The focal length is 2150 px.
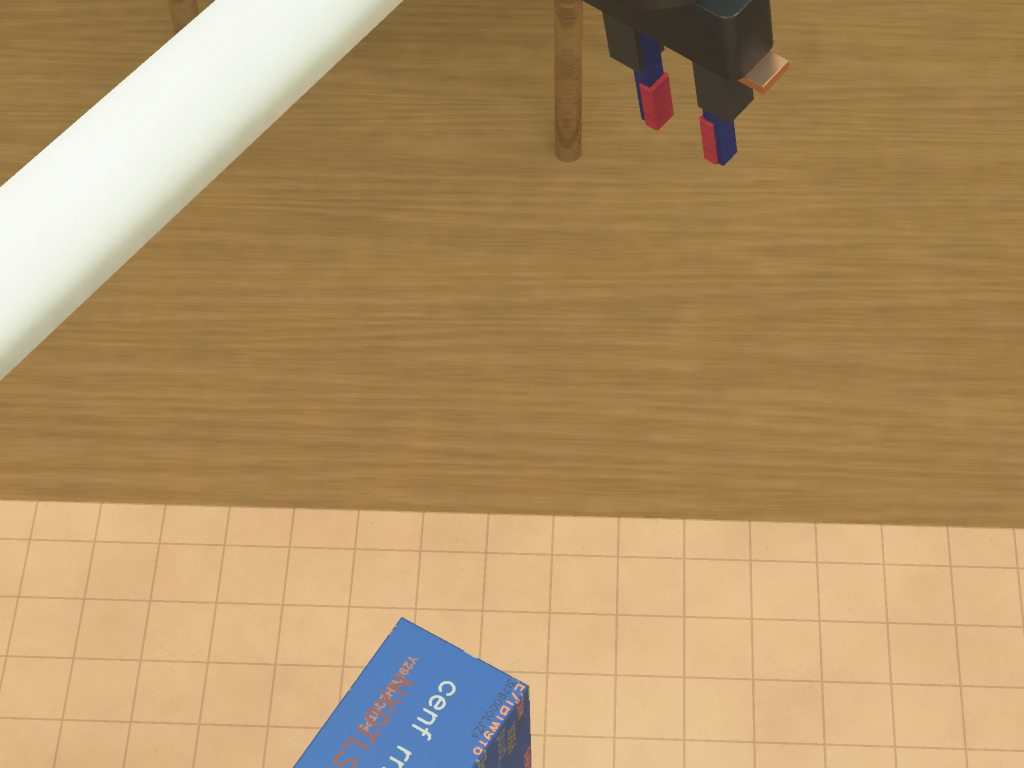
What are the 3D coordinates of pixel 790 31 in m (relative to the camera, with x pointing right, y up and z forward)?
(0.301, 0.381, 2.319)

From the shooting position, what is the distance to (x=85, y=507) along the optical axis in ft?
3.479

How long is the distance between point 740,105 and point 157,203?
427 mm

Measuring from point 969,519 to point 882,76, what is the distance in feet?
1.804

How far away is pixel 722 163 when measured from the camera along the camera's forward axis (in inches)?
41.99

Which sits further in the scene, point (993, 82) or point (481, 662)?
point (993, 82)

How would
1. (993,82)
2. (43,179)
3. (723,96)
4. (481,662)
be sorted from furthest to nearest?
(993,82), (723,96), (481,662), (43,179)

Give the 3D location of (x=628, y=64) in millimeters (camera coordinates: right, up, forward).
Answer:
(57, 156, 1051)

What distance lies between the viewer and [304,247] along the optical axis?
216.2 cm

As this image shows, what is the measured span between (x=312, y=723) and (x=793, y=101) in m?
1.404

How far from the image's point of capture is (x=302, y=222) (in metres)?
2.181

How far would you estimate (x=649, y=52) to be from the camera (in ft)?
3.424

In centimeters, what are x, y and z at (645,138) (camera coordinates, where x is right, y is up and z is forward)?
(13.9, 25.6, 223.6)

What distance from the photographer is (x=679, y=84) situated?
227.8cm

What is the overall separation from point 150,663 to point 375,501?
979 mm

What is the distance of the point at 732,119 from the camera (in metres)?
1.024

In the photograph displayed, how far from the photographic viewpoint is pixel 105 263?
65.2 cm

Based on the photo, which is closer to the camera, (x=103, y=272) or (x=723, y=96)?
(x=103, y=272)

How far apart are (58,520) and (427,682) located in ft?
1.142

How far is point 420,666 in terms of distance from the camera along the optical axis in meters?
0.773

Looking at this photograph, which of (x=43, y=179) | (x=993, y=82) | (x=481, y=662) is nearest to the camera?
(x=43, y=179)

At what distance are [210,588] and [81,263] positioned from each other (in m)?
0.413

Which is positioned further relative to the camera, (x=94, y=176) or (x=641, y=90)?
(x=641, y=90)
